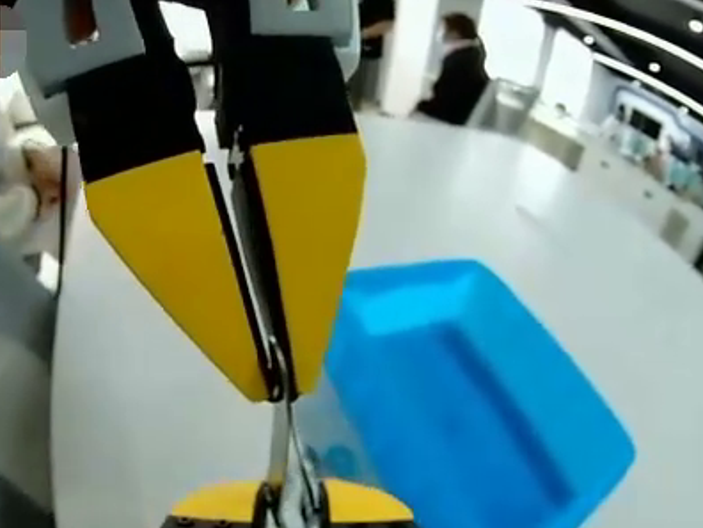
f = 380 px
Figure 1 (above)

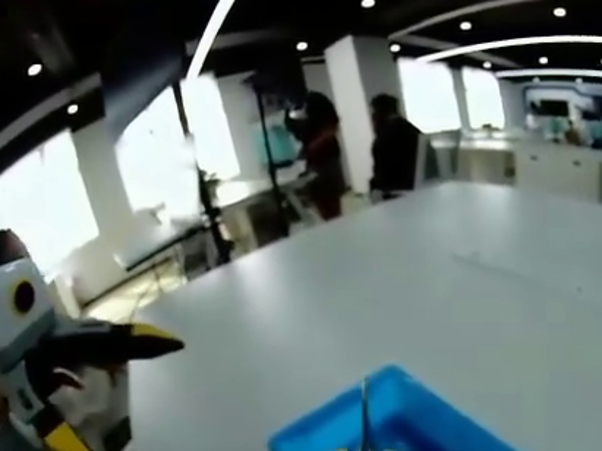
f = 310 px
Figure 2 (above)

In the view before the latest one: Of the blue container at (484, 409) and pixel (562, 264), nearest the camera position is the blue container at (484, 409).
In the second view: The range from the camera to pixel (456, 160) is 1.792 m.
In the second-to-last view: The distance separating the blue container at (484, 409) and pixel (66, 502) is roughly 0.236 m.
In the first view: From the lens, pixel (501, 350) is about 0.228 m away.
